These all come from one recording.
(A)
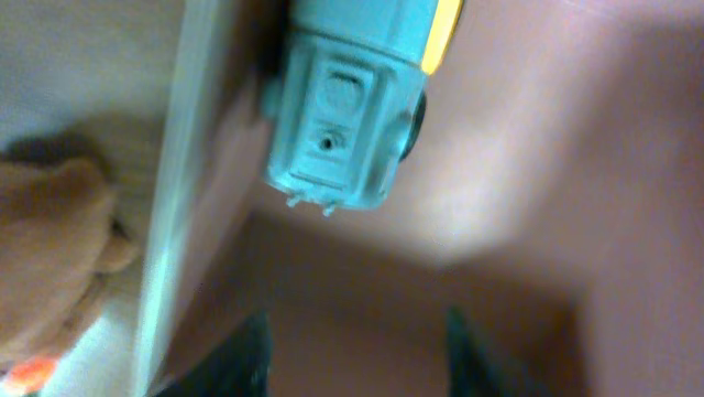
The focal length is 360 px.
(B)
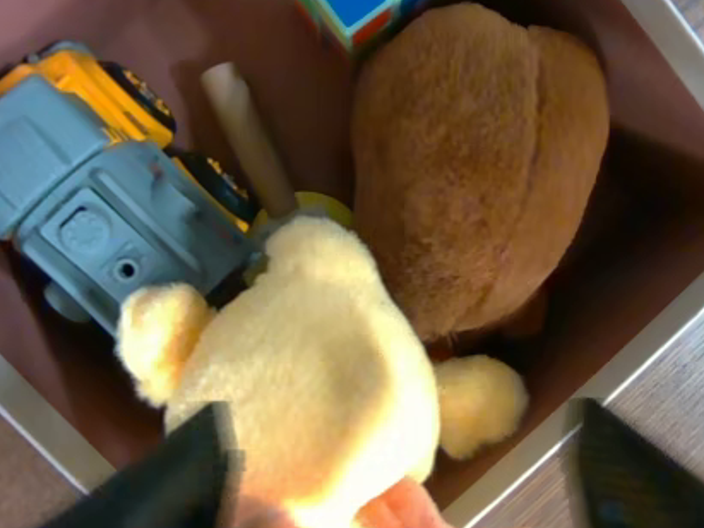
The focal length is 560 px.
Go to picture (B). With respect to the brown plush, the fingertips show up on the left side of the frame.
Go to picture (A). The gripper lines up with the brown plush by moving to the left.
